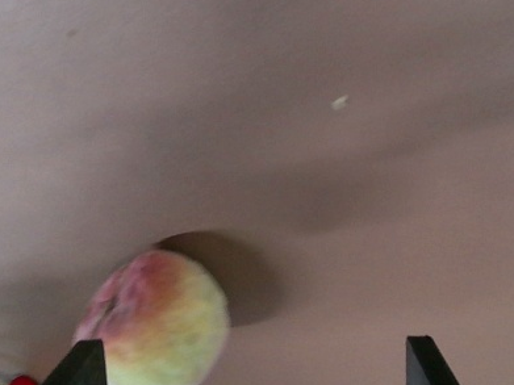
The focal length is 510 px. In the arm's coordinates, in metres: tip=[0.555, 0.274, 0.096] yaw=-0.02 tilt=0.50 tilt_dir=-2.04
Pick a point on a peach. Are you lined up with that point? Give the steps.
Peach: pixel (157, 327)
Where the gripper would land: (310, 183)
Error right in the picture ≈ -0.066 m
Error up in the picture ≈ -0.061 m
Picture right, in the arm's axes = (cos(yaw), sin(yaw)) = (cos(-0.02), sin(-0.02)) = (1.000, -0.020)
Picture up, in the arm's axes = (-sin(yaw), cos(yaw)) = (0.020, 1.000)
Move = error right × picture right + error up × picture up = -0.066 × (1.000, -0.020) + (-0.061) × (0.020, 1.000) = (-0.067, -0.060) m
Target = tip + move = (0.555, 0.274) + (-0.067, -0.060) = (0.488, 0.214) m
Distance to move = √((-0.067)² + (-0.060)²) = 0.090 m
Lined up (within 0.02 m)? 0.090 ≥ 0.02, so no
